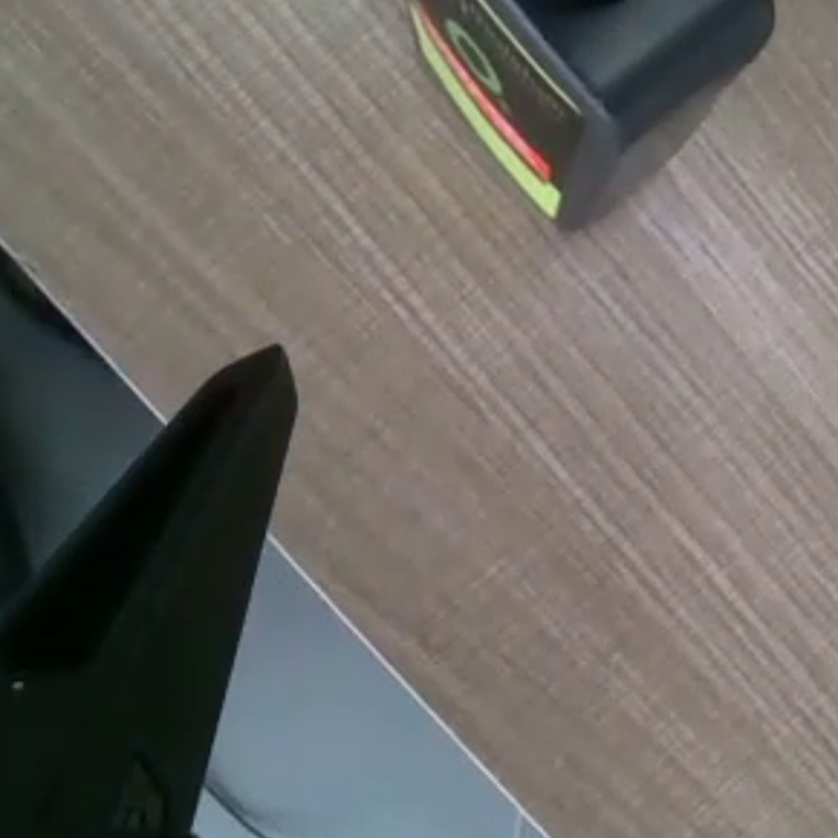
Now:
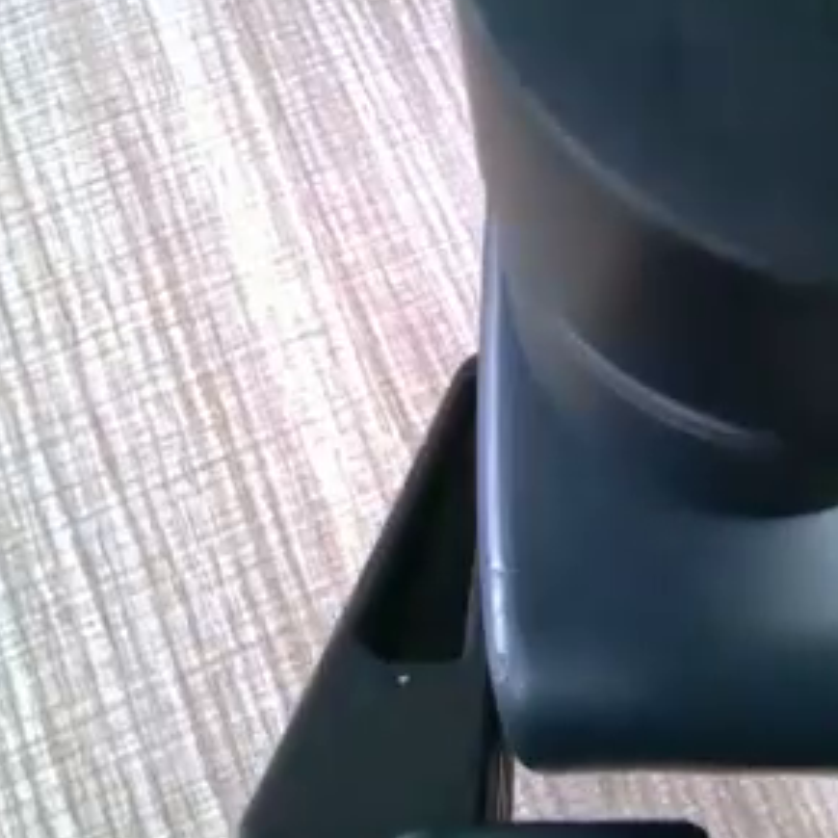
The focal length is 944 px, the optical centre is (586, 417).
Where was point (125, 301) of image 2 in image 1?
out of view
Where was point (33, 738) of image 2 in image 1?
out of view
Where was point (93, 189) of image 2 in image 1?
out of view
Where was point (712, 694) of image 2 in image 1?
out of view
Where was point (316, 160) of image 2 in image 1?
out of view
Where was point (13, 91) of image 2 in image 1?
out of view
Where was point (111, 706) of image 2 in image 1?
out of view
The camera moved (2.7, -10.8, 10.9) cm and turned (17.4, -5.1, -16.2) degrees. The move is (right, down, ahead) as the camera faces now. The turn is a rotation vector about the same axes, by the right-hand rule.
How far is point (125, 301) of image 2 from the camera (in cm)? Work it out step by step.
In image 1: out of view, so can't triangulate
Depth by eye ≈ 17.0 cm
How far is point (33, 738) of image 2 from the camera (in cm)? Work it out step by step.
In image 1: out of view, so can't triangulate
Depth by eye ≈ 15.2 cm
